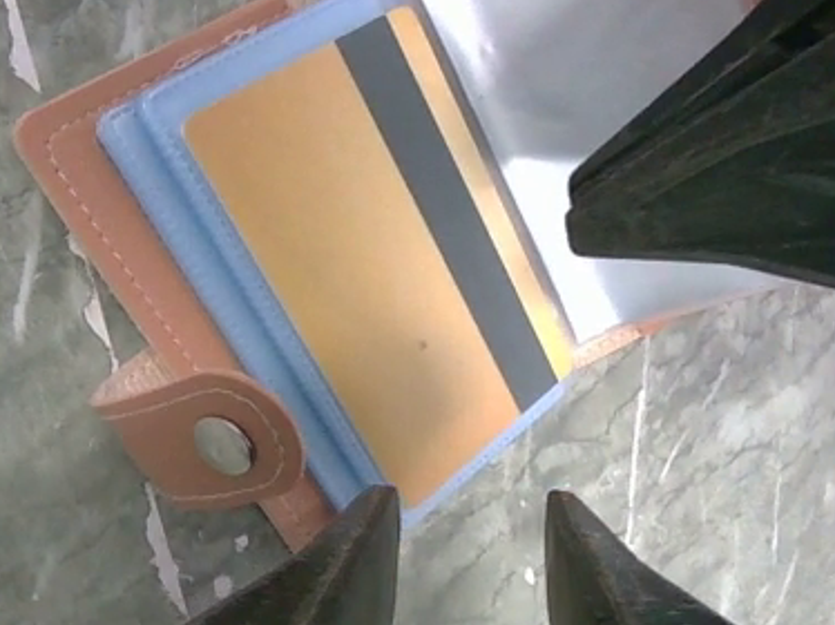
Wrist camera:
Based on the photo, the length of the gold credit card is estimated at 3.4 inches.
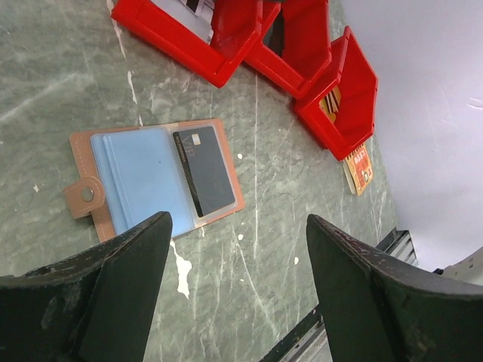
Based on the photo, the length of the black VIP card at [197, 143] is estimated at 3.4 inches.
